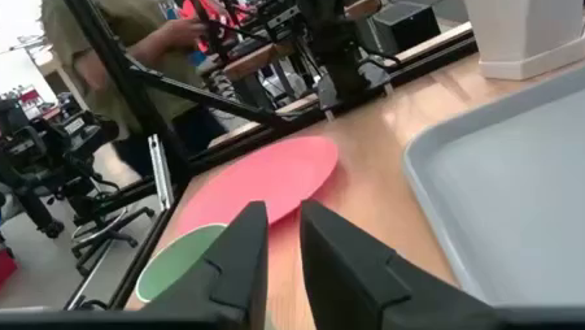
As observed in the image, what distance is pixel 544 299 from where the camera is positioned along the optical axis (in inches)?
11.24

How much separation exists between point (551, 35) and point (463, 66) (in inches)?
6.54

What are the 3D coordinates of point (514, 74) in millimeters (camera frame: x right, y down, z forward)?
(284, -117, 566)

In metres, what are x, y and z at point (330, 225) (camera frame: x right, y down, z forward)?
(0.008, 0.013, 0.091)

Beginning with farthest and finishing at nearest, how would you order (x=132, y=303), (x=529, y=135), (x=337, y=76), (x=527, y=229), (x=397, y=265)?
(x=337, y=76) > (x=132, y=303) > (x=529, y=135) > (x=527, y=229) > (x=397, y=265)

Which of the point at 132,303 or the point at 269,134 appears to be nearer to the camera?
the point at 132,303

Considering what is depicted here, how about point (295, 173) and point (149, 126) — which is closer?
point (295, 173)

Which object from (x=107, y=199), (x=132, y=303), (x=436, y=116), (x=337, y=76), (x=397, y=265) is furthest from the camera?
(x=107, y=199)

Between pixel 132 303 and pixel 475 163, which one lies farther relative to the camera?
pixel 132 303

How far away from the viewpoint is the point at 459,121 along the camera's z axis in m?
0.497

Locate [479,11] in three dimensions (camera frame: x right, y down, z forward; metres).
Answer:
(0.239, -0.199, 0.558)

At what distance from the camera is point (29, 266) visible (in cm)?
347.0

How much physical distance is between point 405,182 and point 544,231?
164 mm

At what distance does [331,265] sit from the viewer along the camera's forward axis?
0.082m

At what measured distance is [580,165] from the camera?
377 mm

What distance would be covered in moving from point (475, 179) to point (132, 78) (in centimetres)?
61.7

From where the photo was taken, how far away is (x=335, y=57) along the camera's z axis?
2.407 feet

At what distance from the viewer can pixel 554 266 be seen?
0.302 m

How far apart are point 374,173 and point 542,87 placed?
0.203 m

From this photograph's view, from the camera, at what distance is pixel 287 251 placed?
0.461m

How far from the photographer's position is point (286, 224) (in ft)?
1.677

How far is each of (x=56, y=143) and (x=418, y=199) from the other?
2.614ft

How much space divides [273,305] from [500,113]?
12.89 inches
